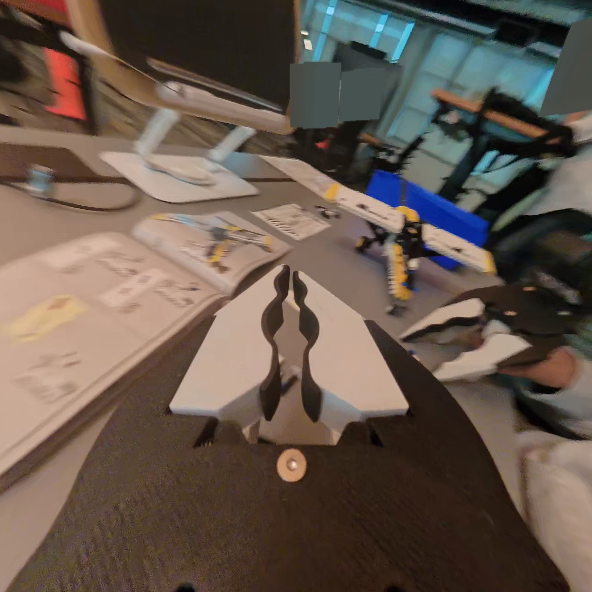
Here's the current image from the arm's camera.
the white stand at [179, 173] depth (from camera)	432 millimetres.
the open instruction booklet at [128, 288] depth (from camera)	204 millimetres.
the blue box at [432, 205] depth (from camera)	548 millimetres.
